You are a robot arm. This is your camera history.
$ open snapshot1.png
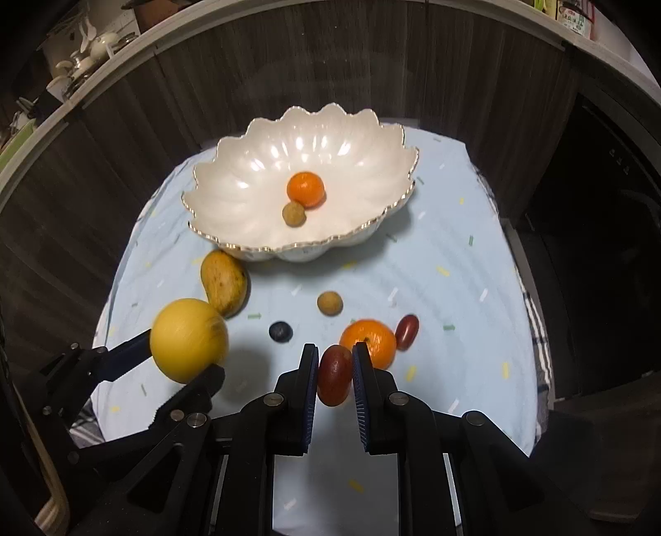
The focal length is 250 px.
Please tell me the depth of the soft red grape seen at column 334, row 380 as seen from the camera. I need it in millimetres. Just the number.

110

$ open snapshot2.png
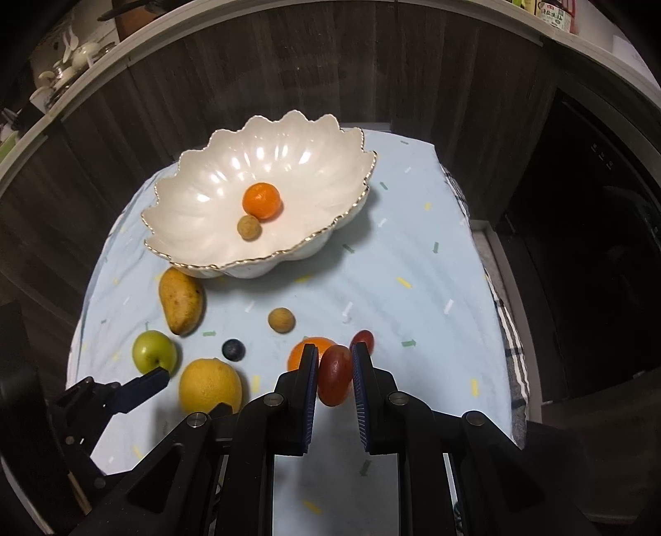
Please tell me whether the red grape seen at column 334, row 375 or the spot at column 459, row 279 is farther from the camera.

spot at column 459, row 279

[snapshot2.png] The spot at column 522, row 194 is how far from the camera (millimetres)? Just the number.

543

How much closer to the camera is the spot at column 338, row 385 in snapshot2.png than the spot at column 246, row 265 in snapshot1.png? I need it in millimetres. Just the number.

164

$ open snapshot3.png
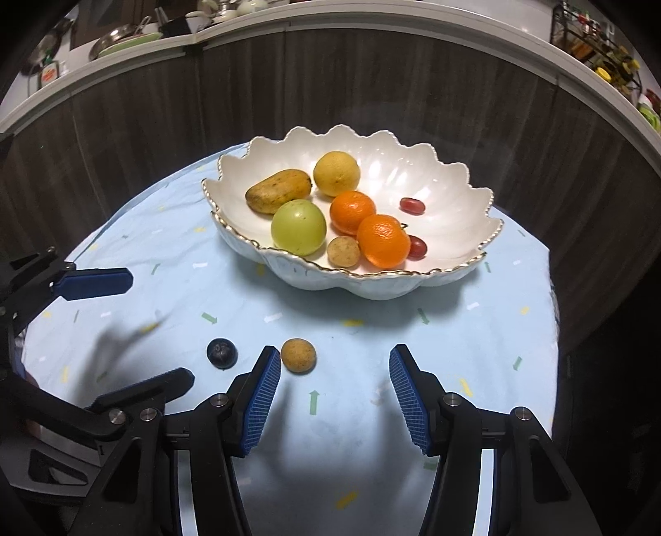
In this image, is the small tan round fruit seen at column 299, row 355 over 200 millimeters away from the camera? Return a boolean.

False

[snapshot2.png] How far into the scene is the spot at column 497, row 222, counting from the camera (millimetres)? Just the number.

708

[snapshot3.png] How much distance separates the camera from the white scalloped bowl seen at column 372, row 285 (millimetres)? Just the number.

141

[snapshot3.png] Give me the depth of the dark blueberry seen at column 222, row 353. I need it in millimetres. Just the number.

152

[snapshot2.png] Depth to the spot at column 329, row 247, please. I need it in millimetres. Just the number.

266

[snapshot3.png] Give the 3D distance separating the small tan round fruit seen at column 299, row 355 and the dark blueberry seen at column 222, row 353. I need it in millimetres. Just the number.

52

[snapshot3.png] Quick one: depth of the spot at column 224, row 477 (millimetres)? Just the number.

45

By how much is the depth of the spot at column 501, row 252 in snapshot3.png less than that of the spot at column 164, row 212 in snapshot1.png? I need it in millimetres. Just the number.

89

